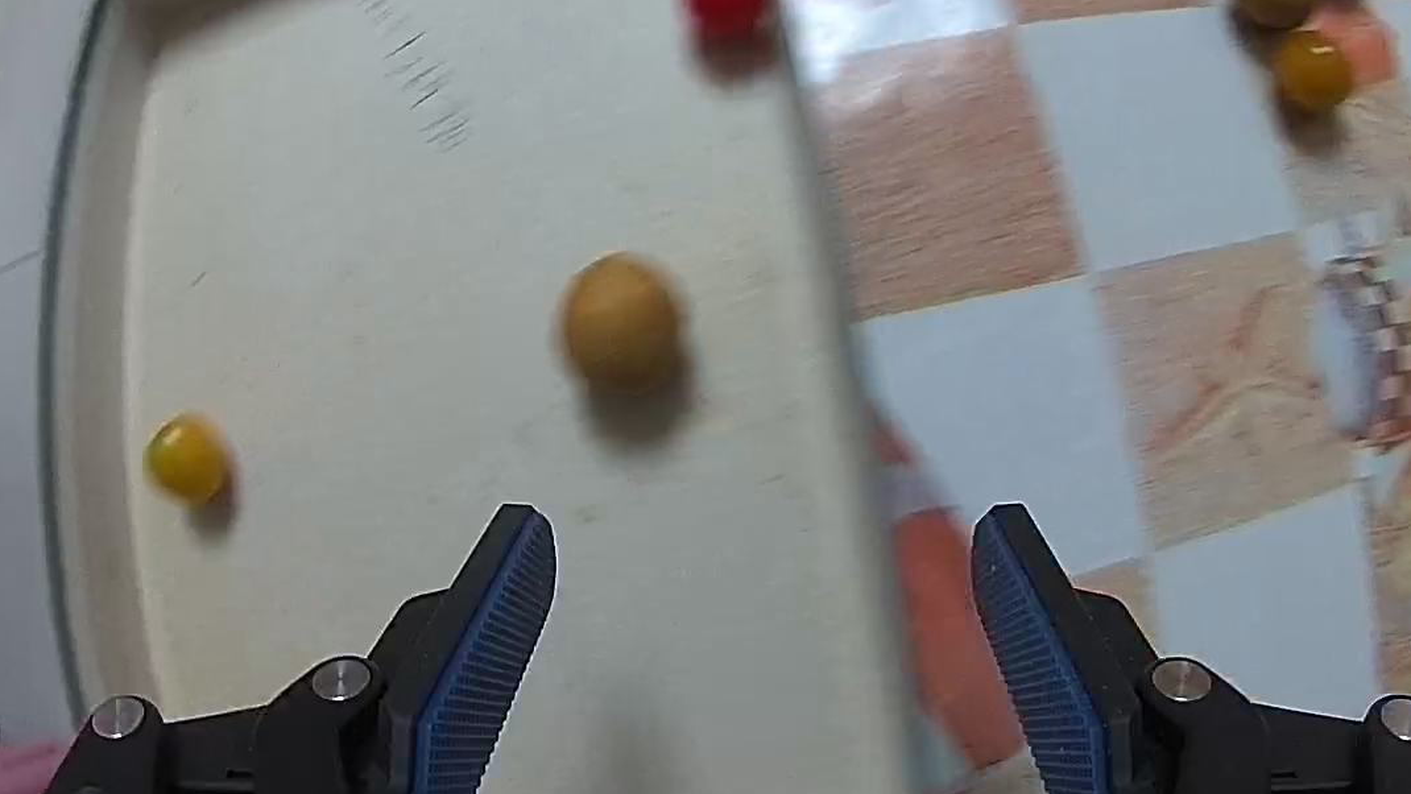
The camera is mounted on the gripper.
Q: Given that the yellow cherry tomato near (186, 457) won't move, must the tan round fruit near (619, 307) go left or right to reach it?
(A) right
(B) left
A: B
Q: is a 5.8 cm opening between the fingers too small for the tan round fruit near (619, 307)?
(A) No
(B) Yes
A: A
Q: Please state whether the yellow cherry tomato near (186, 457) is down or up from the tan round fruit near (619, 307) in the image frame.
(A) up
(B) down
A: B
